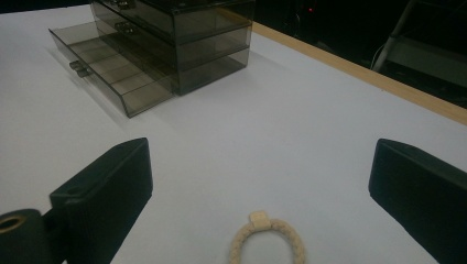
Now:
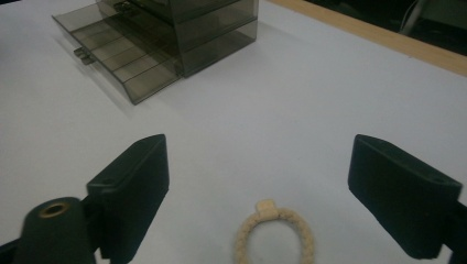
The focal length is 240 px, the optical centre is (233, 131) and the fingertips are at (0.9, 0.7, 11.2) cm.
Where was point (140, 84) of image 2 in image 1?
[135, 98]
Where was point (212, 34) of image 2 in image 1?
[207, 57]
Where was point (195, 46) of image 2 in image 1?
[192, 67]
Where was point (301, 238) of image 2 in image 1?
[293, 247]
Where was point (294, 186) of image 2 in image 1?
[285, 199]
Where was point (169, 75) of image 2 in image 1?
[164, 92]
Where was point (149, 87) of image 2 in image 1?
[143, 102]
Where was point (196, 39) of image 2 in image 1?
[193, 60]
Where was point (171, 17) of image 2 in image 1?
[173, 38]
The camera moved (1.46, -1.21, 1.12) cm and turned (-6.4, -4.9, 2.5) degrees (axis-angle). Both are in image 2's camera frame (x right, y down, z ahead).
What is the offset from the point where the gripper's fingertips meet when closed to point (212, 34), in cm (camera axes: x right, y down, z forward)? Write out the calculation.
Match in image 1: (207, 57)
Lens distortion: small, but the parallax is too slight for a reliable depth
Estimated depth ≈ 29.3 cm
Right of the camera = (x - centre x) · depth / focal length = (212 - 233) · 29.3 / 240 = -2.6 cm
Down from the camera = (y - centre y) · depth / focal length = (34 - 131) · 29.3 / 240 = -11.8 cm
From the fingertips = (right, down, depth) - fingertips = (-2.6, -11.8, 29.3) - (0.9, 0.7, 11.2) = (-3.5, -12.5, 18.1) cm
Between the fingers? no
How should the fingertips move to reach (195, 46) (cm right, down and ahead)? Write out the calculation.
Match in image 1: (192, 67)
Lens distortion: small
Corrected for the turn = (192, 67) rotated by (6.4, 4.9, -2.5) degrees = (208, 40)
Disparity in x = 208 - 195 = 13 px
Pixels from centre = 208 - 233 = -25 px
Depth = (focal length · move right - pixels from centre · move ahead) / disparity = (240 · 1.46 - (-25) · 1.12) / 13 = (350.4 - (-28)) / 13 = 378.4 / 13 = 29.1 cm
Right of the camera = (x - centre x) · depth / focal length = (195 - 233) · 29.1 / 240 = -4.6 cm
Down from the camera = (y - centre y) · depth / focal length = (46 - 131) · 29.1 / 240 = -10.3 cm
From the fingertips = (right, down, depth) - fingertips = (-4.6, -10.3, 29.1) - (0.9, 0.7, 11.2) = (-5.5, -11.0, 17.9) cm
Between the fingers? no
